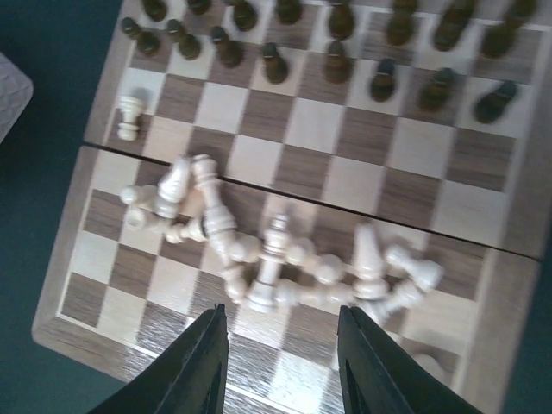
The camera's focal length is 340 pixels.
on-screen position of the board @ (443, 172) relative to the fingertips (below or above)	above
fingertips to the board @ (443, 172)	13.5 cm
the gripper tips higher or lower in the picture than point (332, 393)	higher
